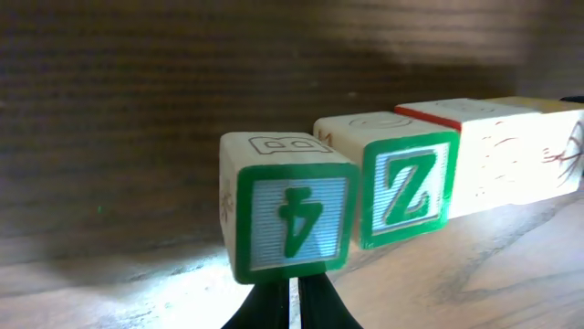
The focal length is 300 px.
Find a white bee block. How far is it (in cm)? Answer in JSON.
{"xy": [288, 182], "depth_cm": 6.3}
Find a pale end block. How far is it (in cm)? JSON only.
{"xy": [402, 149], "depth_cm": 7.3}
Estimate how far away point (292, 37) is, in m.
0.085
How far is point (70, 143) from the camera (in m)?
0.075
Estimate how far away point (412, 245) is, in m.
0.129
